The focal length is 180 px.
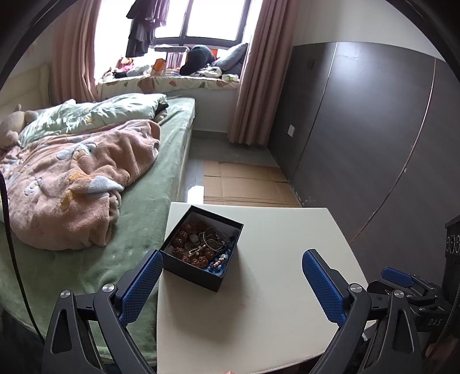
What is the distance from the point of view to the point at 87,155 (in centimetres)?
35.4

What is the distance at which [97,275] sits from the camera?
0.741ft

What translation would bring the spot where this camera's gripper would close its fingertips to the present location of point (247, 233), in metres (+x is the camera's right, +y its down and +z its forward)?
(0.034, 0.036, 0.243)

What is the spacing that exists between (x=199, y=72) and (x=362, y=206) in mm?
1817

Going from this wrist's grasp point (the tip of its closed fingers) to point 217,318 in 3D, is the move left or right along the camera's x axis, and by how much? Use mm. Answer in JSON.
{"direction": "left", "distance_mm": 22}

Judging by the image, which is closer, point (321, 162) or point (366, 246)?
point (366, 246)

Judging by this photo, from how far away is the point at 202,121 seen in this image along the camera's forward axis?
1657mm

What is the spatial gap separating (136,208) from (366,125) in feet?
3.199

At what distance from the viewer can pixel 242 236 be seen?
0.364m

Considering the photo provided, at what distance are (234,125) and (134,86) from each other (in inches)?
42.83

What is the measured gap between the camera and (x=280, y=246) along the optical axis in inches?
14.15

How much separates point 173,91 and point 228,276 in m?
1.689

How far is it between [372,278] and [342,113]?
2.834 ft

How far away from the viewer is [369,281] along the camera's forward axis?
55.5cm

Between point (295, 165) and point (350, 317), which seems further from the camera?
point (295, 165)

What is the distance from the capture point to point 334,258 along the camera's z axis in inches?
13.64

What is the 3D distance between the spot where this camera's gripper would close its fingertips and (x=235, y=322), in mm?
182

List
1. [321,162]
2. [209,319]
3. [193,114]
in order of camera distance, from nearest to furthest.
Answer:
[209,319]
[321,162]
[193,114]

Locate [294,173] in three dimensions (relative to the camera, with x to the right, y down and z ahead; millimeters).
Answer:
(491, -206, 1310)

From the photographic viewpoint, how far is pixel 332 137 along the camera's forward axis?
34.61 inches

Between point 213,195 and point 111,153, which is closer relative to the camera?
point 111,153

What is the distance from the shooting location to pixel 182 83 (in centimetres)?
135.7

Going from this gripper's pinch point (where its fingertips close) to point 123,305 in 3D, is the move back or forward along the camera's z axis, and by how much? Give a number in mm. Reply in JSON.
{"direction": "back", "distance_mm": 73}

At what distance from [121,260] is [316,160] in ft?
3.739

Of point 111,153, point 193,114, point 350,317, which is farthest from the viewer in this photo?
point 193,114

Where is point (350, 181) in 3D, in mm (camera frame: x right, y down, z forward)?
(604, -95, 749)

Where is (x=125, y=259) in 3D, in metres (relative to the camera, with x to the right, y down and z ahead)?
(-0.192, 0.108, 0.265)
